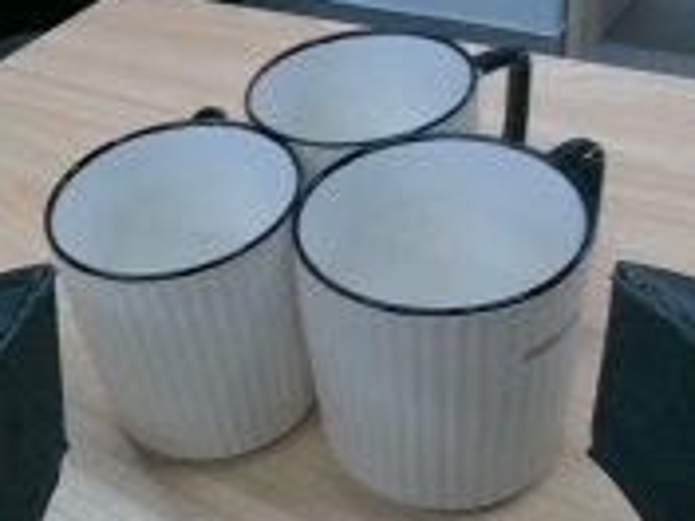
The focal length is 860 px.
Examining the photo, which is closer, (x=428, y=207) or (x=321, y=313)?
(x=321, y=313)

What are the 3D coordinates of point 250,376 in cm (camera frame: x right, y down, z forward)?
(-3.2, 3.8, 28.2)

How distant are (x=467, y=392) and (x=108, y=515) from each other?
0.457ft

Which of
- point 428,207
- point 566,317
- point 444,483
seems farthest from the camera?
point 428,207

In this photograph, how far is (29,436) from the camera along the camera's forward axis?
0.083 meters

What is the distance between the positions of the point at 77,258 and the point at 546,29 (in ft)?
4.893

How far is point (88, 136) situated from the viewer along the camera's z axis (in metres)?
0.500

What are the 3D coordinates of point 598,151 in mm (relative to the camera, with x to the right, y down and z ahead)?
(84, -37, 301)

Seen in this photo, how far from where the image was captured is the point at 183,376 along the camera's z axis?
27.3cm

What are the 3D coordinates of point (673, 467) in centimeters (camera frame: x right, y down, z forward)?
(3.2, 2.1, 8.8)

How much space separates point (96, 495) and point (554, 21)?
1.489 meters

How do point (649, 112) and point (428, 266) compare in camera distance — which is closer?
point (428, 266)

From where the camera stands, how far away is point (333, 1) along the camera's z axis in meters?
1.815

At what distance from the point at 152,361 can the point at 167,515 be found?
0.205 ft

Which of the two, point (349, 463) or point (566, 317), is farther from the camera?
point (349, 463)

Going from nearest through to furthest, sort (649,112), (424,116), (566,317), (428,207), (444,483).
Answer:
(566,317) → (444,483) → (428,207) → (424,116) → (649,112)

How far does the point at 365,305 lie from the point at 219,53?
380mm

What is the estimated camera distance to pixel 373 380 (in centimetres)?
25.0

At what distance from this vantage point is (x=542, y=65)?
512mm

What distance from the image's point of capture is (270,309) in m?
0.272

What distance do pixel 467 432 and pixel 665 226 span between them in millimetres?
184

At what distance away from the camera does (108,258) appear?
0.982 feet

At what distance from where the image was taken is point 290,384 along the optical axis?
0.980ft
